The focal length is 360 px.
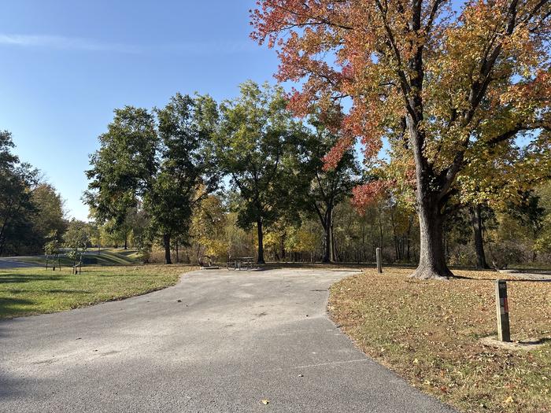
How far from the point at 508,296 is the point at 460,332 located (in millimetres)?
4681

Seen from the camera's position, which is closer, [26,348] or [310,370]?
[310,370]

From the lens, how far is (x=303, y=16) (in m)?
13.9

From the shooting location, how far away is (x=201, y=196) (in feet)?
104

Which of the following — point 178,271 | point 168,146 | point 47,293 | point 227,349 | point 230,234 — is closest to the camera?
point 227,349

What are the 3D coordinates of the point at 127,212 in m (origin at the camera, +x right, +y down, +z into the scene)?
(-12.46, 0.53, 30.61)

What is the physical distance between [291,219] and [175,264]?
9.95m

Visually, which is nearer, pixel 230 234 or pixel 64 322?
pixel 64 322

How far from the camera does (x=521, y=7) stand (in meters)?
12.5

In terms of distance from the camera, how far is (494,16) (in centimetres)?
1105

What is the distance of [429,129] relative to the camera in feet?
41.2

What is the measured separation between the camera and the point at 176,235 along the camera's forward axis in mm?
29672

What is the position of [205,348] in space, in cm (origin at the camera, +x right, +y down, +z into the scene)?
(-110, 221, 566)

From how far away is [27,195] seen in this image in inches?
1838

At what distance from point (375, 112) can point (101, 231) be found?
69144 millimetres

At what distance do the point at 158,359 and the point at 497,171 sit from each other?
12.1 meters

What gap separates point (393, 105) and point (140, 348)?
11401 millimetres

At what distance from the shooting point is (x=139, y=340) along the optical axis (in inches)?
247

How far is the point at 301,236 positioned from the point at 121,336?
34271mm

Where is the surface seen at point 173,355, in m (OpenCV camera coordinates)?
(-1.50, 2.19, 5.36)

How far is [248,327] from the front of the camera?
707 cm

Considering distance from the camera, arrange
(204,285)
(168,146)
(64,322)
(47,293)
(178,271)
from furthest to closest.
(168,146), (178,271), (204,285), (47,293), (64,322)

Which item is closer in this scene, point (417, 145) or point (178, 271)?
point (417, 145)
